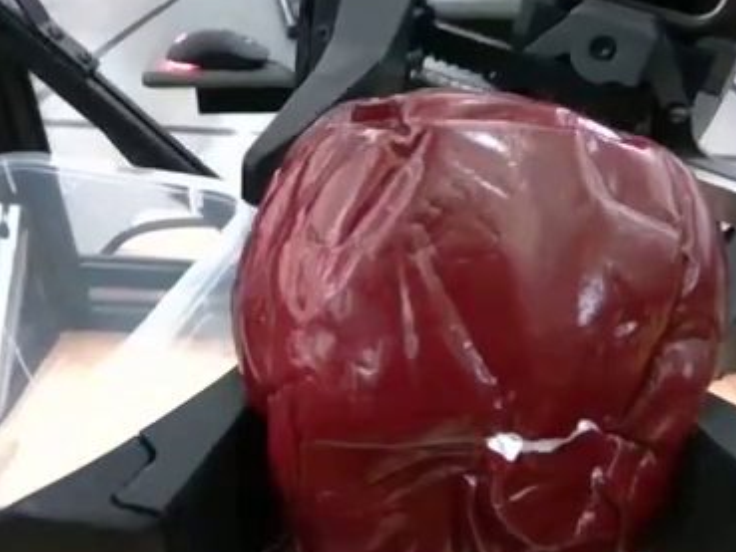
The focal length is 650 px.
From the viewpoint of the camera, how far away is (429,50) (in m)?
0.180

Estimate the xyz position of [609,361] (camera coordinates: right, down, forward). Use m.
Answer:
(0.028, 0.010, 0.076)

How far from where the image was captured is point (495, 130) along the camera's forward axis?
77 mm

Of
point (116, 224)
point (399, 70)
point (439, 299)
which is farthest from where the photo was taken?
point (116, 224)

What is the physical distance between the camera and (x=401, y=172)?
7.7 centimetres

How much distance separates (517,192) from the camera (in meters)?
0.075

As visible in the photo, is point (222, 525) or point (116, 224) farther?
point (116, 224)

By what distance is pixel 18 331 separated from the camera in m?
0.450

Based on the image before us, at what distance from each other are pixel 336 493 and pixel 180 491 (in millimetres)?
20

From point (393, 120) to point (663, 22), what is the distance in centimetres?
11.8

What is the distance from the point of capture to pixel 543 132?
3.05 inches

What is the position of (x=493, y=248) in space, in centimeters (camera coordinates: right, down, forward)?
(1.4, -0.3, 7.4)

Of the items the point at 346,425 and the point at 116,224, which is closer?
the point at 346,425

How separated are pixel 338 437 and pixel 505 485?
0.020 m

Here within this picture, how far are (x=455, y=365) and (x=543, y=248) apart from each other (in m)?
0.017

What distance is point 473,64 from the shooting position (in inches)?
6.93

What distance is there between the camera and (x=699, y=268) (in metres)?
0.079

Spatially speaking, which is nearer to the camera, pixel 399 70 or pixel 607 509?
pixel 607 509

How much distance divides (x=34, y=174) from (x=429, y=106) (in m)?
0.375

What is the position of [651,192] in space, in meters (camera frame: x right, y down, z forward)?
(0.035, -0.010, 0.079)

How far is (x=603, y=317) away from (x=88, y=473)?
0.192ft

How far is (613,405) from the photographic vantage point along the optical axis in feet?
0.252

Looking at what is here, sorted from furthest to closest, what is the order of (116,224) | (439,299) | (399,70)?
(116,224), (399,70), (439,299)
